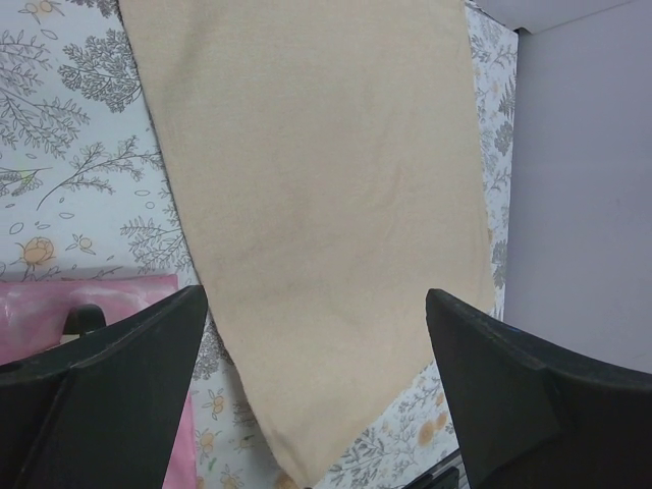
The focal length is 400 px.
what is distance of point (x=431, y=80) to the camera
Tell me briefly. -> Close to 53.6 centimetres.
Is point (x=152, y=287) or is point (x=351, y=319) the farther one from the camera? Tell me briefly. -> Point (x=351, y=319).
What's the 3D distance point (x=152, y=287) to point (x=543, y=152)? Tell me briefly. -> I get 69.2 centimetres.
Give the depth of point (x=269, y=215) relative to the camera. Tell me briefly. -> The camera is 39.4 centimetres from point (x=269, y=215).
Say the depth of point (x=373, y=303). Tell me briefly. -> 50.3 centimetres, roughly.
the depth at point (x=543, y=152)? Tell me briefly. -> The camera is 70.5 centimetres from point (x=543, y=152).
